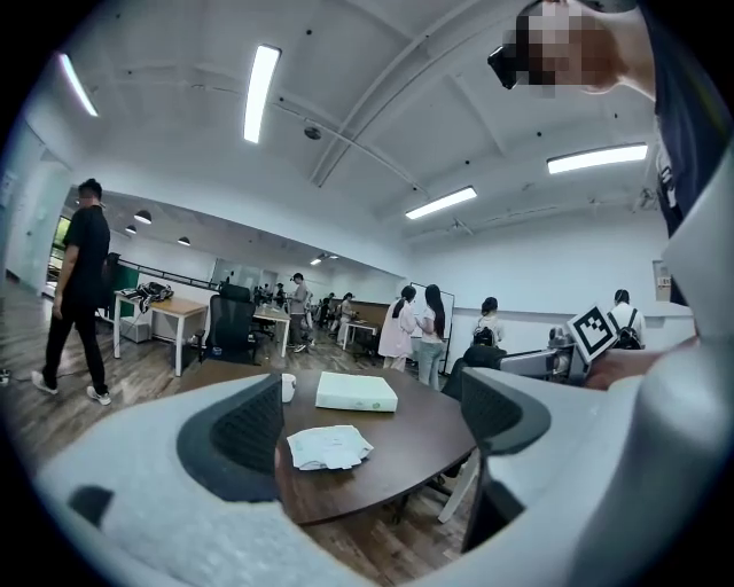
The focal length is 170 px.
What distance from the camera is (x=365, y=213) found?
387.5cm

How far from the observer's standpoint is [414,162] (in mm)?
2395

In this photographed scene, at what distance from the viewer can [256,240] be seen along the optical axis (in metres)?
4.39

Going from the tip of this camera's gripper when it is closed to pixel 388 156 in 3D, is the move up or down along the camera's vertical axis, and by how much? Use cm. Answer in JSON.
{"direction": "up", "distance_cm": 224.5}

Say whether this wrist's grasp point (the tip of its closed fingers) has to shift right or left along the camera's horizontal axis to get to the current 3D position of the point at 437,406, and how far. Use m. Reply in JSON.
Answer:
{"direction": "right", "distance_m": 0.310}

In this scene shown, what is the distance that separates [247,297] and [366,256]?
8.614 feet

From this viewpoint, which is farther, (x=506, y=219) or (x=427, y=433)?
(x=506, y=219)

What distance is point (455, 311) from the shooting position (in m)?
3.58

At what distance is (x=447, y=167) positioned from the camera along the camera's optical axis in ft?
7.61

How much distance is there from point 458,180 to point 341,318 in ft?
13.94

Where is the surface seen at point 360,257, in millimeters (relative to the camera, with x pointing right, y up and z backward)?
(-260, 754, -3786)

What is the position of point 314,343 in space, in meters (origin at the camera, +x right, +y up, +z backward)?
(-1.577, -1.432, -4.499)

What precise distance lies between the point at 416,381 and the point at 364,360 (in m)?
2.94

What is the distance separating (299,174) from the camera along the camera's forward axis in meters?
2.97

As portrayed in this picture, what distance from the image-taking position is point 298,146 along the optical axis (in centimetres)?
234.2

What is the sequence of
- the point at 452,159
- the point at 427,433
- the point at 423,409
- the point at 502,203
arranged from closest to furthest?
1. the point at 427,433
2. the point at 423,409
3. the point at 452,159
4. the point at 502,203

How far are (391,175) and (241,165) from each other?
2.81 metres

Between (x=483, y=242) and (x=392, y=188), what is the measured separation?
2200 mm

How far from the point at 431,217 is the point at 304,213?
106.16 inches

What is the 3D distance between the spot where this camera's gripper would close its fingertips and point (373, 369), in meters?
1.18

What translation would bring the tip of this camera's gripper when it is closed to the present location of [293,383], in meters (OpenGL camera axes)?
(-0.314, -0.303, -0.477)

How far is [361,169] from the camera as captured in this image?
2717mm

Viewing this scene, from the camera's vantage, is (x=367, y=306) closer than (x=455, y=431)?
No

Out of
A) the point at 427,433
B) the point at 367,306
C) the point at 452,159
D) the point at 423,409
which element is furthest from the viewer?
the point at 367,306

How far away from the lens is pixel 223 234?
383.1cm

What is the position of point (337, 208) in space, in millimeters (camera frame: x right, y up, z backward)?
(-748, 1799, -3486)

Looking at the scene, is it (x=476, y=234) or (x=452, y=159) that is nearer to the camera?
(x=452, y=159)
